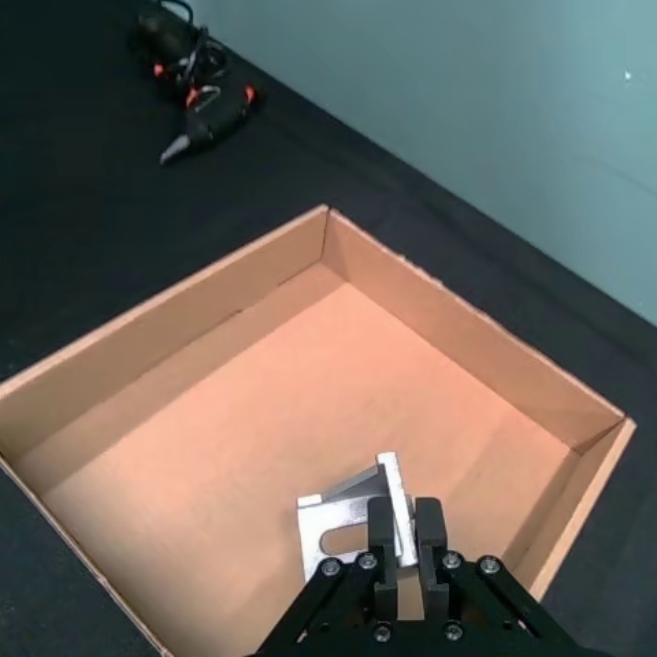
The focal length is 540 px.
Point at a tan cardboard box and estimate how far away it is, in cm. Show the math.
Position in the image: (167, 438)
Edge pixels: (103, 585), (525, 345)
Size in the image = sqrt((525 - 103)^2 + (585 - 345)^2) = 485 px
Real size ≈ 21.2 cm
Distance from the camera = focal length * real size / size in the image = 540 * 21.2 / 485 = 23.6 cm
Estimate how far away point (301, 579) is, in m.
0.214
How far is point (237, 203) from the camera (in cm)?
35.8
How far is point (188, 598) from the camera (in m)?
0.203
